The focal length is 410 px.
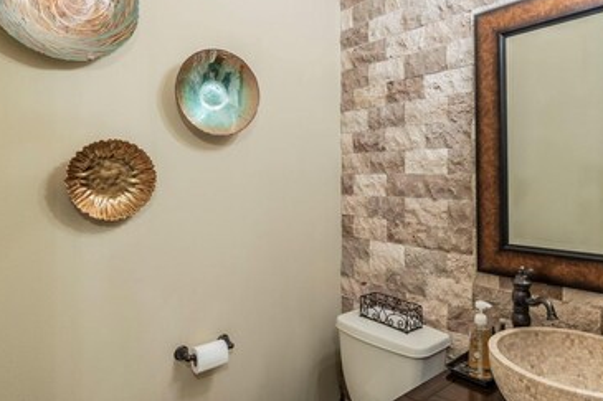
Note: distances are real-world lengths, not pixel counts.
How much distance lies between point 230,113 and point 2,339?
3.29 ft

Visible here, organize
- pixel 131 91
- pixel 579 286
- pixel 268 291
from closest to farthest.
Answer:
pixel 579 286 < pixel 131 91 < pixel 268 291

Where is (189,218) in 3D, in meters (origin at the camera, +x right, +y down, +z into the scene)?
(-0.41, 0.06, 1.58)

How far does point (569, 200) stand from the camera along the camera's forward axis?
1233 mm

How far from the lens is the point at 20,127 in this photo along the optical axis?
1270mm

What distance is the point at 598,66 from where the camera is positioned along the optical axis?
1.14 metres

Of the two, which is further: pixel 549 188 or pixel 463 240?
pixel 463 240

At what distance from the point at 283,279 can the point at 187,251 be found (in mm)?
457

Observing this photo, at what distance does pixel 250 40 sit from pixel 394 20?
0.62 m

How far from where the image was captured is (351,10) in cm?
191

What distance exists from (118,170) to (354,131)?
3.37ft

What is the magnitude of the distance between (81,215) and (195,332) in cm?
59

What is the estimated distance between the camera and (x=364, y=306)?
1739 millimetres

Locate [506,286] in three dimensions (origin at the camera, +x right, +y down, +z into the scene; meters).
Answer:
(0.72, 0.30, 1.40)

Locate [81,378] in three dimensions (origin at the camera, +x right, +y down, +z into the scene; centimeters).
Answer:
(-69, 56, 141)

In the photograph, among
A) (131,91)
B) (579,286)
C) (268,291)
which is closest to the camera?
(579,286)

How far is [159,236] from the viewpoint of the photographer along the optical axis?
5.00 ft

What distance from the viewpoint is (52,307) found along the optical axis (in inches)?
53.0

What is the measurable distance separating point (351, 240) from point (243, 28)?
106 cm

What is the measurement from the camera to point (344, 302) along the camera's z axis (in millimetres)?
2038

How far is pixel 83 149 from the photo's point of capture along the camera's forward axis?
1.35 meters

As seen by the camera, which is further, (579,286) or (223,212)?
(223,212)

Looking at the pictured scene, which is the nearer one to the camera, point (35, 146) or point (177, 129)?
point (35, 146)
